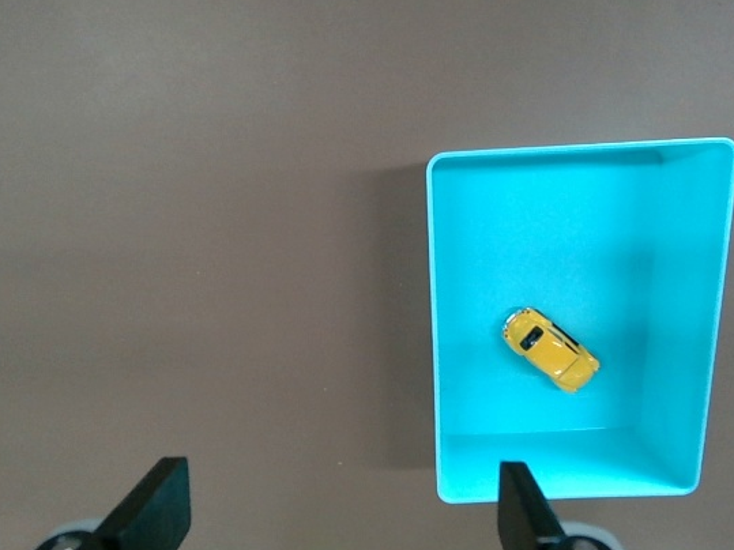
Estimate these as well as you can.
### Moving the car which way, right or left, would make it less off-centre in the picture?
left

### To put the car dead centre, is aiming the camera a bit more to the left the correct fix?
no

